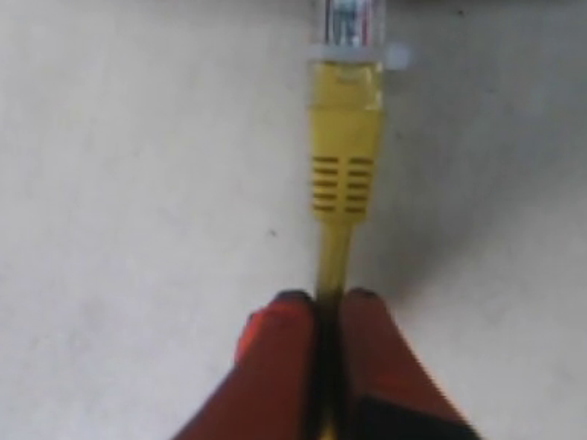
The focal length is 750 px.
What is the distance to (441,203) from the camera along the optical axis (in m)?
0.132

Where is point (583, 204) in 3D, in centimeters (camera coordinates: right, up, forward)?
(5.0, 0.3, 12.9)

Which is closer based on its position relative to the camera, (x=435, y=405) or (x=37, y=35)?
(x=435, y=405)

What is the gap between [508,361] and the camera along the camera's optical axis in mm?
136

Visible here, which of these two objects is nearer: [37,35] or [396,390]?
[396,390]

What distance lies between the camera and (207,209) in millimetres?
139

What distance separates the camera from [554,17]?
0.405 feet

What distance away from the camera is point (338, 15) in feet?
0.331

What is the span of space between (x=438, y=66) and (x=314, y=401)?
0.061 m

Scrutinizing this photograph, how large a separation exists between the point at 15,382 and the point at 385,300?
0.073 m

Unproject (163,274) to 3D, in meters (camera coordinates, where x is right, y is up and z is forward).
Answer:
(-0.024, -0.010, 0.142)

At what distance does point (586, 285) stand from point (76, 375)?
95mm

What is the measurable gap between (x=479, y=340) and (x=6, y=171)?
0.092 m

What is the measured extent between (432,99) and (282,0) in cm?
3.2

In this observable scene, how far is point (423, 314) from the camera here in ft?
0.447

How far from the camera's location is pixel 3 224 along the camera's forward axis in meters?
0.145

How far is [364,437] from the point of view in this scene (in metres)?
0.079

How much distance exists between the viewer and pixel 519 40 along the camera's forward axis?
0.125 metres

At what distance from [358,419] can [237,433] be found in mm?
13

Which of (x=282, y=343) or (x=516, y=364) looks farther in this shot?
(x=516, y=364)

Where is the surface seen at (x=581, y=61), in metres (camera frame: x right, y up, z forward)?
(0.049, 0.027, 0.124)
